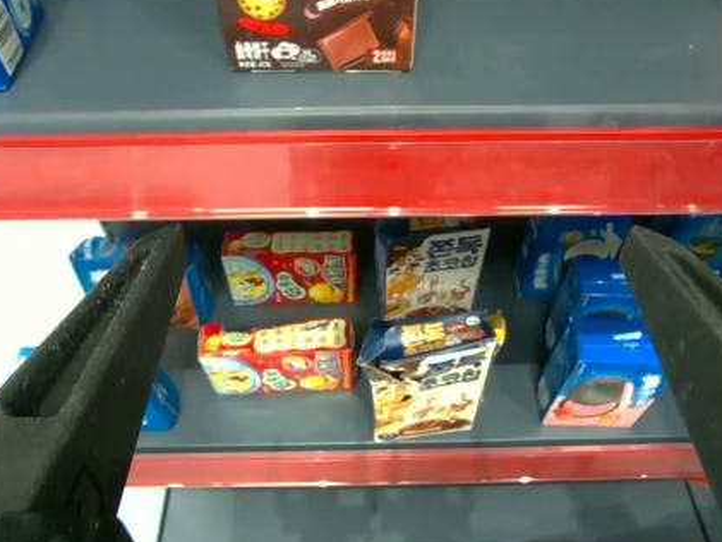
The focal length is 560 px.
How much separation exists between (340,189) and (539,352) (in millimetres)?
446

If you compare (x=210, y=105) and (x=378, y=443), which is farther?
(x=378, y=443)

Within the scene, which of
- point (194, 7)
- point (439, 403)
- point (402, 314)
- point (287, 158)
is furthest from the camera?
point (402, 314)

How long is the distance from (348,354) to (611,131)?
1.166 feet

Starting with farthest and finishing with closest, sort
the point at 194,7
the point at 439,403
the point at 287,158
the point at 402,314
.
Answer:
the point at 402,314 > the point at 439,403 > the point at 194,7 > the point at 287,158

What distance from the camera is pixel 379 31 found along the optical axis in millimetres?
258

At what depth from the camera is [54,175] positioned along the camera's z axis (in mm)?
255

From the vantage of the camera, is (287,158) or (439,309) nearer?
(287,158)

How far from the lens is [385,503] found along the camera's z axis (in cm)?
89.7

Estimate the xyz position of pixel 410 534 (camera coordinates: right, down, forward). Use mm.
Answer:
(78, 413, 873)

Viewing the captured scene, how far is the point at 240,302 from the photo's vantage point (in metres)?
0.670

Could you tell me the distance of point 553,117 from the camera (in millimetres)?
252

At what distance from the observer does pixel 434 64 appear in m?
0.278

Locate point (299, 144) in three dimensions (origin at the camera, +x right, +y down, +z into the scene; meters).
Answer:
(-0.027, -0.056, 0.250)

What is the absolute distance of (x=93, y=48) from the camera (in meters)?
0.290

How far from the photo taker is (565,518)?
34.75 inches

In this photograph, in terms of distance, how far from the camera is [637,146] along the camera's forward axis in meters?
0.254

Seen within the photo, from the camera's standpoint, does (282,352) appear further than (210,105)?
Yes

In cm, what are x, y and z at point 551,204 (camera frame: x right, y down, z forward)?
(9.0, -3.1, 26.4)

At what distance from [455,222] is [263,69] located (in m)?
0.310

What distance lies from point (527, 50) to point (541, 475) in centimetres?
44.6

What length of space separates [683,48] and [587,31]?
4.8 centimetres

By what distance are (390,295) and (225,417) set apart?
216mm
